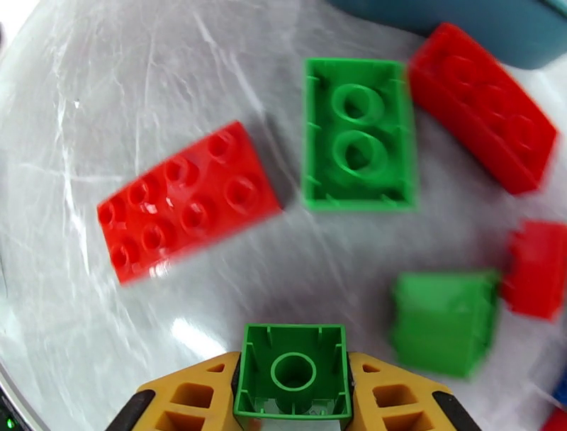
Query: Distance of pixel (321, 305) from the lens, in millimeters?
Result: Maybe 103 mm.
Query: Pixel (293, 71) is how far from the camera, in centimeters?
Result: About 10.9 cm from the camera.
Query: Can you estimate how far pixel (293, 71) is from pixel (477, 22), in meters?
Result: Somewhere around 0.078 m.
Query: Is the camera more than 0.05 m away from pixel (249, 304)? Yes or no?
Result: yes
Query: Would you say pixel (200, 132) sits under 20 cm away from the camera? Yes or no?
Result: yes
